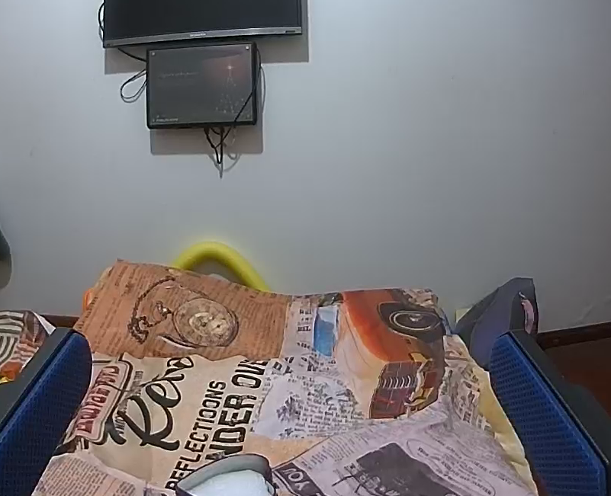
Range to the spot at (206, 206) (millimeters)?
Close to 1696 mm.
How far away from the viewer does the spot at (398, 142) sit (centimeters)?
It's roughly 165.1 cm from the lens.
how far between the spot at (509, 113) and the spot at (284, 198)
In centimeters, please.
Estimated: 91.9 cm.
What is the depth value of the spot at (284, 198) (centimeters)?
I'd estimate 169.5 cm.
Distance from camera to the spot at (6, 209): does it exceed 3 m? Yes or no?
no
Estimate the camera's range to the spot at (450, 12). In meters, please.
Roughly 1.534 m.
